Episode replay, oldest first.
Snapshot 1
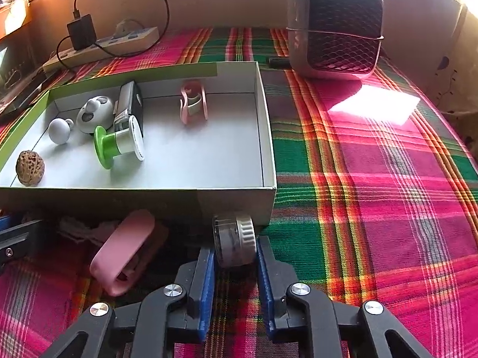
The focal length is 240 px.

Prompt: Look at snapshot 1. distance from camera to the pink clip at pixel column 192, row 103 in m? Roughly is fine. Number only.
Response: 0.20

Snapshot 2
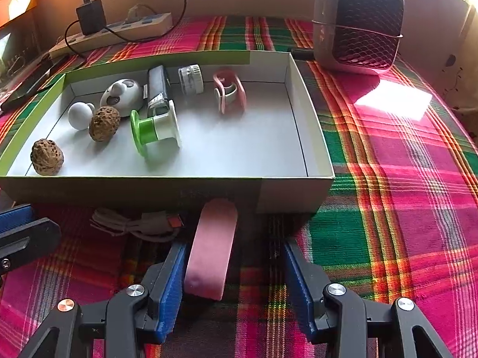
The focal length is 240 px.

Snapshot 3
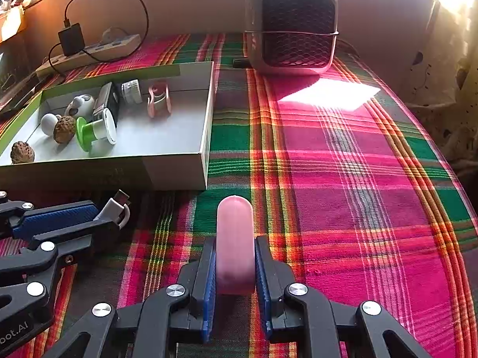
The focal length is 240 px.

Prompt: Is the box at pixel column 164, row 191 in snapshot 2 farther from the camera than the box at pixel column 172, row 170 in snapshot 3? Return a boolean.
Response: false

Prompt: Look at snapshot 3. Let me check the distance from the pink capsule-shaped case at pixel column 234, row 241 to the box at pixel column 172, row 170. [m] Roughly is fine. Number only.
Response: 0.07

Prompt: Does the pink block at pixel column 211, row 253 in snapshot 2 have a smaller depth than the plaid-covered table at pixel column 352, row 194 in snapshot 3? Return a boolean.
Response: true

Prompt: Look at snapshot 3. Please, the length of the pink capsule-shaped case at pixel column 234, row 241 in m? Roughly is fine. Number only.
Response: 0.05

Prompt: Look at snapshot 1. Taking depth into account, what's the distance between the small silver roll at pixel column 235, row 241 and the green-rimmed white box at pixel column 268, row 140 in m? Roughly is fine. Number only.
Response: 0.06

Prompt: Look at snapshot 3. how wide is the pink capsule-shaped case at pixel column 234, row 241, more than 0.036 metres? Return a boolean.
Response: false

